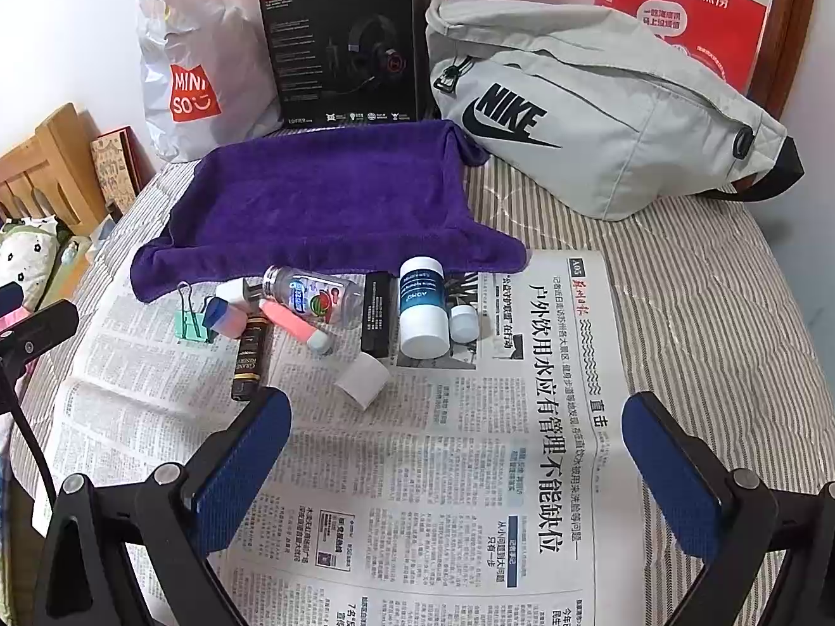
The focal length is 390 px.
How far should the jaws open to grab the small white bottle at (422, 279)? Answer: Roughly 33 millimetres.
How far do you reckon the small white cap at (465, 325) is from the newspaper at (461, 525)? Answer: ~146 millimetres
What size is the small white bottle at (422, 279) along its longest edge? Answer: It's 81 millimetres long.
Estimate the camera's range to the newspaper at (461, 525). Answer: Its depth is about 210 millimetres.
